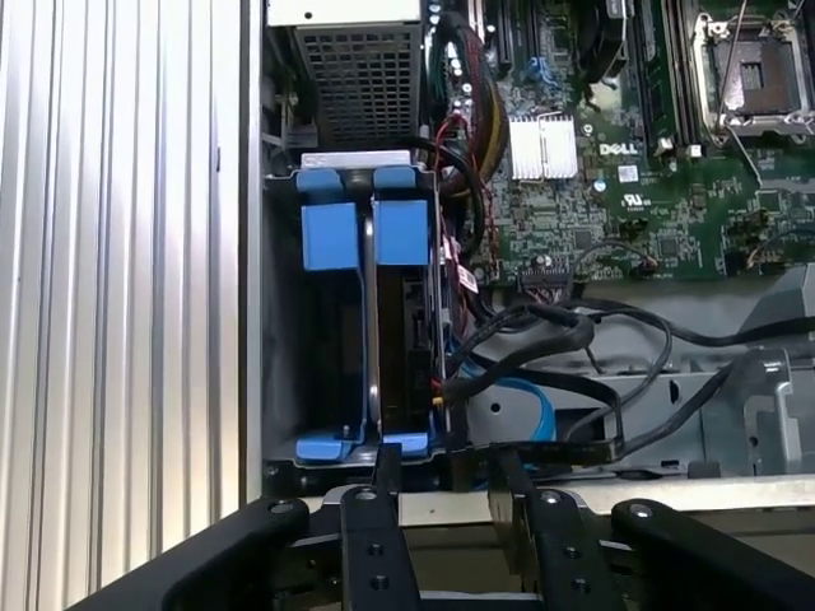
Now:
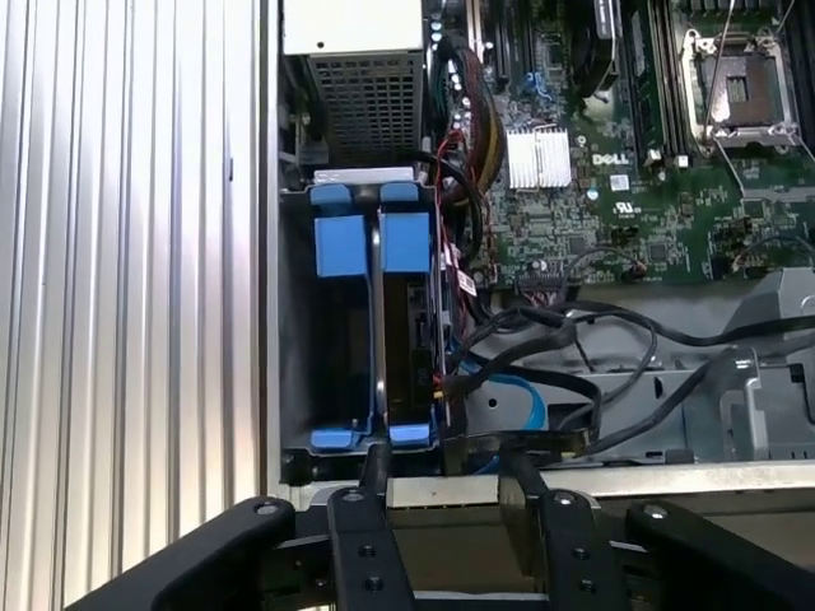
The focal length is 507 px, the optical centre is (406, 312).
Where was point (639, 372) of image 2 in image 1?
[654, 375]
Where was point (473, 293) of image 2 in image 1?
[474, 289]
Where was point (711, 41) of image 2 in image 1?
[724, 25]
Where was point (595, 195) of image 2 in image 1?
[602, 187]
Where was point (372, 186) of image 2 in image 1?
[365, 171]
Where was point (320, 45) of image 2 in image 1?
[308, 15]
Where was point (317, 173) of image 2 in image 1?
[305, 157]
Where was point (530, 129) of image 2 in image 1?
[534, 117]
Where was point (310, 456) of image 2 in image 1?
[295, 468]
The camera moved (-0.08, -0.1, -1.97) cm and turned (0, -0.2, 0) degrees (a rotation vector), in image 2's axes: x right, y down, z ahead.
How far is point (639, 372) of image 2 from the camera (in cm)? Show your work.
Match in image 1: (654, 375)
Lens distortion: small
Without the rotation = (654, 375) rotated by (0, 0.2, 0) degrees = (656, 375)
Shift in x = 656 - 639 = 17 px
Pixels from centre = 656 - 406 = 250 px
Depth = (focal length * move right - pixels from centre * move ahead) / shift = (507 * (-0.08) - 250 * (-1.97)) / 17 = (-40.56 - (-492.5)) / 17 = 451.94 / 17 = 26.6 cm
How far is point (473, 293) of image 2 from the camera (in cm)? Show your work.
Match in image 1: (474, 289)
Lens distortion: small
Without the rotation = (474, 289) rotated by (0, 0.2, 0) degrees = (476, 289)
Shift in y = 289 - 293 = -4 px, too small to triangulate
Depth: about 30.9 cm
